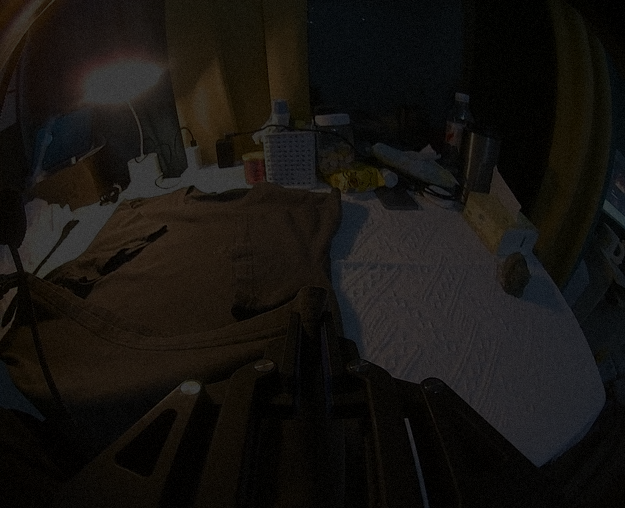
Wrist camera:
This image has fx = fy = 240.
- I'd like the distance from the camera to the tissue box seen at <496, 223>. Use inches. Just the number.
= 10.7
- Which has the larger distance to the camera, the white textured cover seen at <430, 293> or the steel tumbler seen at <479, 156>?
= steel tumbler
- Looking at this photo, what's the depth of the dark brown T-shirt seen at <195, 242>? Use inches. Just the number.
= 12.4
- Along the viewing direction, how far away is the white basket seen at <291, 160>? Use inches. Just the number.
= 16.7
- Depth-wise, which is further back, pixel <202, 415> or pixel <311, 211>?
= pixel <311, 211>
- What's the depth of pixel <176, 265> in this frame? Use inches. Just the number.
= 10.9
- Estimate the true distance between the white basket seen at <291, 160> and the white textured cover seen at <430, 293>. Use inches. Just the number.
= 13.0
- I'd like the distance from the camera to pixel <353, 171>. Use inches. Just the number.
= 16.4
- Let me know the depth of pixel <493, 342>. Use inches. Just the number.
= 7.0
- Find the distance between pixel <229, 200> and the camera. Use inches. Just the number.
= 16.2
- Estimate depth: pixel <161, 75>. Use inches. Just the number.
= 14.3
